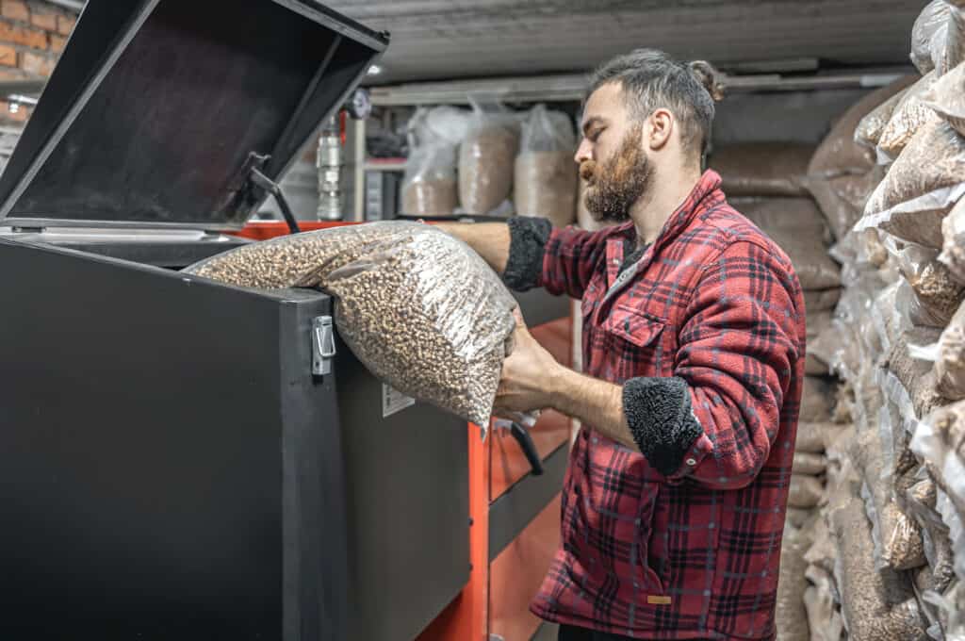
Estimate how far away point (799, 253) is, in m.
2.945
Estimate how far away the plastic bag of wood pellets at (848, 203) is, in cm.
280.7
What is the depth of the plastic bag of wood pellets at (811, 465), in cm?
286.9
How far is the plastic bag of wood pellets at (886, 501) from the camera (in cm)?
142.1
